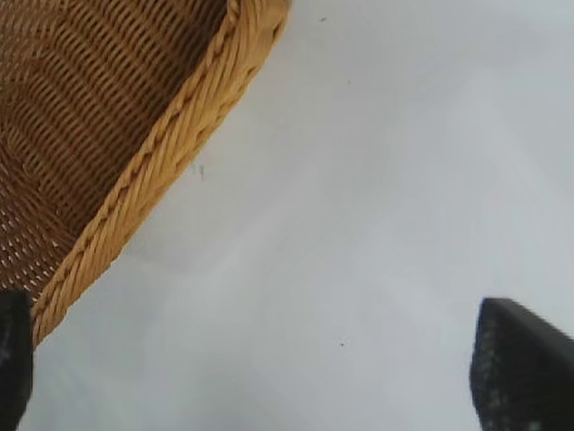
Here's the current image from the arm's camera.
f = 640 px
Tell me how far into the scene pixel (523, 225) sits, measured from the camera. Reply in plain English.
The distance between the lens and pixel (523, 225) is 0.296 m.

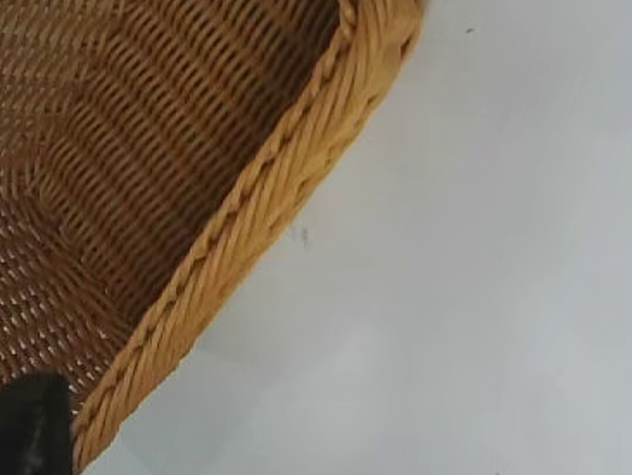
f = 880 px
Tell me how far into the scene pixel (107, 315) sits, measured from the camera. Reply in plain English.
The distance between the lens and pixel (107, 315) is 0.445 m.

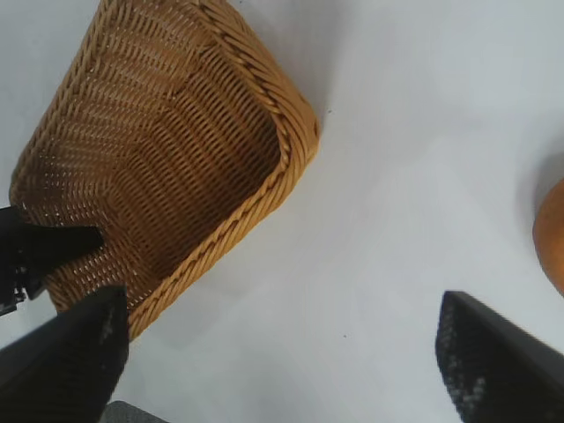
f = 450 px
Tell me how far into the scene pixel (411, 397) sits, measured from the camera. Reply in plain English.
The distance between the lens and pixel (411, 397) is 0.320 m.

